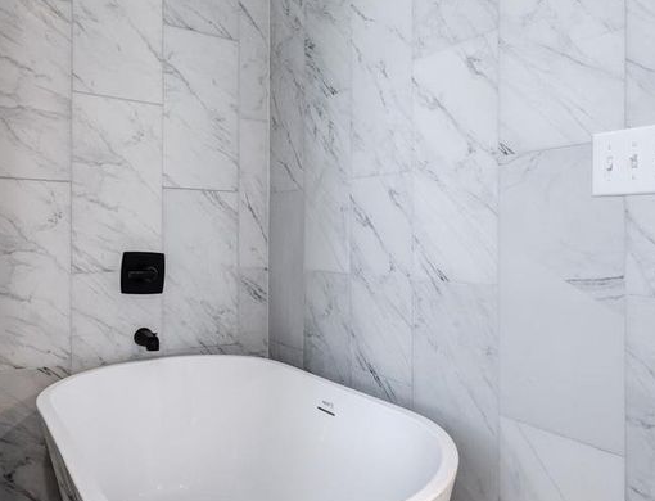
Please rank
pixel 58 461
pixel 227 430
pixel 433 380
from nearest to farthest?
1. pixel 58 461
2. pixel 433 380
3. pixel 227 430

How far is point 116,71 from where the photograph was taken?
6.02ft

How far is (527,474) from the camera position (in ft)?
4.25

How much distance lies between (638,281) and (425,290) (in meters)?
0.54

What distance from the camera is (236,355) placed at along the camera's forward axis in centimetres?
209

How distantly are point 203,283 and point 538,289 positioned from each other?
1.21 metres

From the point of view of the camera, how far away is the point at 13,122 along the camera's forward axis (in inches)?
64.5

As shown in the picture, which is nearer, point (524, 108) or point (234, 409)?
point (524, 108)

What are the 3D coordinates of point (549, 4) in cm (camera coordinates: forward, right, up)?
(121, 47, 52)

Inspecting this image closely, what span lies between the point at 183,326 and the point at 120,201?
51 cm

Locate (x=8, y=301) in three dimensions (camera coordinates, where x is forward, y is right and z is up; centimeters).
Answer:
(165, -99, -16)

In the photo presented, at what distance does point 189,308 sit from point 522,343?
118cm

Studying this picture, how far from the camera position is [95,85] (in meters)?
1.79

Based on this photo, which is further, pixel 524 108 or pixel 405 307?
pixel 405 307

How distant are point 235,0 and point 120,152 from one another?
0.77 meters

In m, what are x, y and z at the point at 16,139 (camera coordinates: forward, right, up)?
(1.64, -0.97, 0.35)

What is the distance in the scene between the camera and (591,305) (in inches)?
46.0

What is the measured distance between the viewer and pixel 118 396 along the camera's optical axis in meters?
1.75

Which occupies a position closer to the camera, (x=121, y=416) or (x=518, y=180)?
(x=518, y=180)

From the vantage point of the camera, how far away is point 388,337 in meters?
1.66

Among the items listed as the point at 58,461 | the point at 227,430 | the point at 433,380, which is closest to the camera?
the point at 58,461

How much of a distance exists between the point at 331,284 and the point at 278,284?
35 cm

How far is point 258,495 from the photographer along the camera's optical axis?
1.79m
